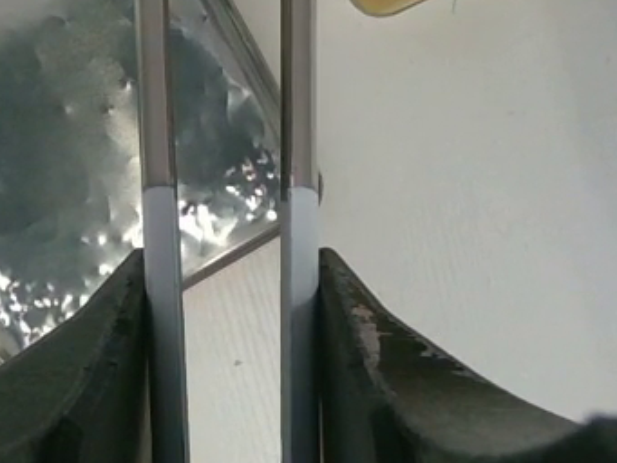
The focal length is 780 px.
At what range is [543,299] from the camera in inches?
18.19

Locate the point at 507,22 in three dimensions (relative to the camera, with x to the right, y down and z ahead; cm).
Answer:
(11.4, -12.1, 45.2)

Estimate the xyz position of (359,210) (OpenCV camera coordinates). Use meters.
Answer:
(0.026, -0.012, 0.421)

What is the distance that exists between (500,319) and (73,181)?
24.6 centimetres

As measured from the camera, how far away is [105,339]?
0.10 m

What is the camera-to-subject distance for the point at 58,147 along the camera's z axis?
362 mm

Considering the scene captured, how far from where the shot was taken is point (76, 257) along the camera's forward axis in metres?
0.37

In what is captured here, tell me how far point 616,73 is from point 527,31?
0.07m

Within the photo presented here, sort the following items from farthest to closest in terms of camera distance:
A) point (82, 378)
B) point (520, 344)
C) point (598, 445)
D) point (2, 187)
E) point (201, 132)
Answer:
point (520, 344) > point (201, 132) > point (2, 187) > point (82, 378) > point (598, 445)

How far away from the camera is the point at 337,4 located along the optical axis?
1.361 feet

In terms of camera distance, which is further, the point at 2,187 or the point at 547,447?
the point at 2,187

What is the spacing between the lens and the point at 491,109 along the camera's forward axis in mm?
448

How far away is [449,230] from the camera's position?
440 millimetres

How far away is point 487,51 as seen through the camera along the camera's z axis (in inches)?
17.59

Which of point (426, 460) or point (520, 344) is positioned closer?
point (426, 460)

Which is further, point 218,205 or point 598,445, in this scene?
point 218,205

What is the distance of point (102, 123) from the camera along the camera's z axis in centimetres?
36.9

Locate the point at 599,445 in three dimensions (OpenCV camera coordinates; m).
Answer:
(0.013, 0.009, 0.036)

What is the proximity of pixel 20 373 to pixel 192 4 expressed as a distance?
32.4cm

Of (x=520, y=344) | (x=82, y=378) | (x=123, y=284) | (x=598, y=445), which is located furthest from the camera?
(x=520, y=344)

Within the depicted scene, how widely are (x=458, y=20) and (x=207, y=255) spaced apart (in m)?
0.20

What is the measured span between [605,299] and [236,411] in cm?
22.9
